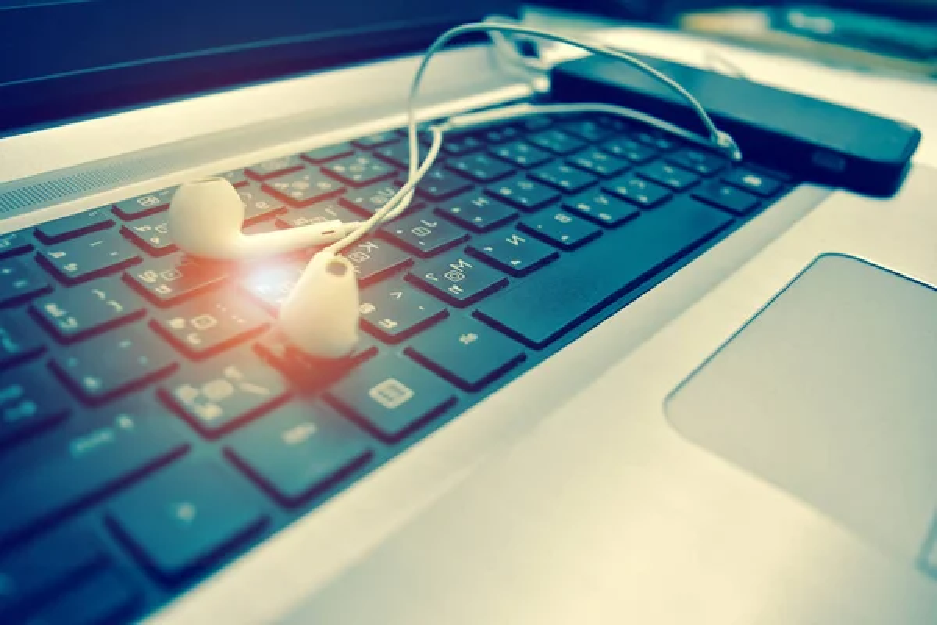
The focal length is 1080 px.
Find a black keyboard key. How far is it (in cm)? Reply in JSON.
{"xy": [598, 274], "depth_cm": 26.4}
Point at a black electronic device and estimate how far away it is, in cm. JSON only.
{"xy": [759, 122], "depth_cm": 34.8}
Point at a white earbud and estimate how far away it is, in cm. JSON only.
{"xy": [225, 221], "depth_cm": 24.0}
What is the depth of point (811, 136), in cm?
33.8
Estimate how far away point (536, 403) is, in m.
0.220
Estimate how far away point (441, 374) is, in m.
0.223
